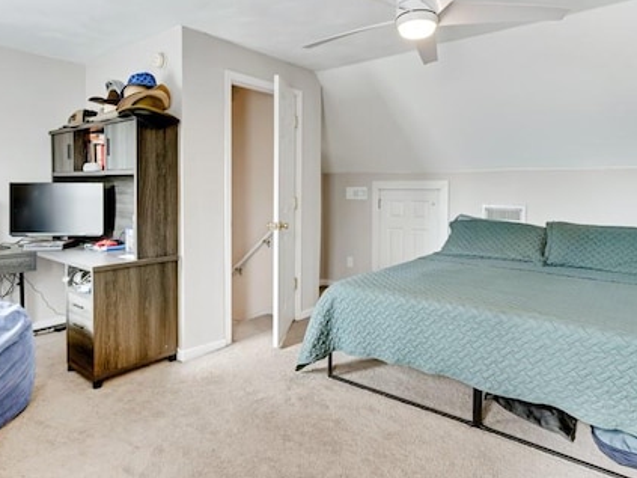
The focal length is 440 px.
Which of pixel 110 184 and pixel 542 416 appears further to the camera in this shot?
pixel 110 184

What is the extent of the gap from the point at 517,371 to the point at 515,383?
6cm

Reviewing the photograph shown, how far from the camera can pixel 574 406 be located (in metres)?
1.94

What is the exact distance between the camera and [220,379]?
9.57 ft

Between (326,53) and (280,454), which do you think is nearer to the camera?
(280,454)

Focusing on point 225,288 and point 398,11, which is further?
point 225,288

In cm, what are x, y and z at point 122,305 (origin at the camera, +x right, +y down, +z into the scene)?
(-125, 42, 289)

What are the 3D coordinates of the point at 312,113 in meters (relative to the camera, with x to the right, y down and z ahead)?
(-0.05, -1.19, 4.07)

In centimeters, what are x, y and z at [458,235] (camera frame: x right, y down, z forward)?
(121, -3, 371)

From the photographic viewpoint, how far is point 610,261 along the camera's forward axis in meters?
3.05

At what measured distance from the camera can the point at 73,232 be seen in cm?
349

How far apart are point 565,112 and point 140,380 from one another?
11.8ft

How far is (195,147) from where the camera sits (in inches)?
123

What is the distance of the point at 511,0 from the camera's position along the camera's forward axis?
97.3 inches

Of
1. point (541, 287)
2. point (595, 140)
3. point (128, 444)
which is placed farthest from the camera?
point (595, 140)

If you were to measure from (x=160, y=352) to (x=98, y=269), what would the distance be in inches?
29.4

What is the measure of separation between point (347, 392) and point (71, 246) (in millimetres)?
2442

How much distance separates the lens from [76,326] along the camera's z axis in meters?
2.96

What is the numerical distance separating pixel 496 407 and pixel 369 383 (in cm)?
75

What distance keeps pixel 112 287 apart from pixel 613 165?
3.83 metres

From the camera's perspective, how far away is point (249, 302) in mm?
4297

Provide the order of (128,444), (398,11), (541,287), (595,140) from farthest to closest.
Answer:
(595,140)
(541,287)
(128,444)
(398,11)

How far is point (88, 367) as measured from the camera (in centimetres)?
285
